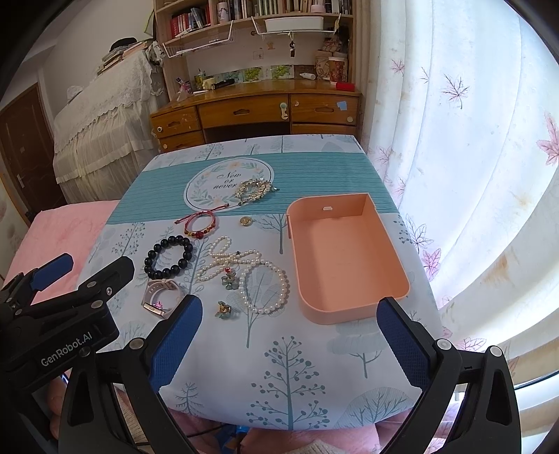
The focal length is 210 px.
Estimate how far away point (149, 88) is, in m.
0.892
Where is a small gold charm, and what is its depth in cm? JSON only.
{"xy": [245, 221], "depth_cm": 35.7}
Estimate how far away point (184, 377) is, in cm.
19.9
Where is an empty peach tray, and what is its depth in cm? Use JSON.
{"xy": [349, 316], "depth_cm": 22.6}
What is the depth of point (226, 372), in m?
0.206
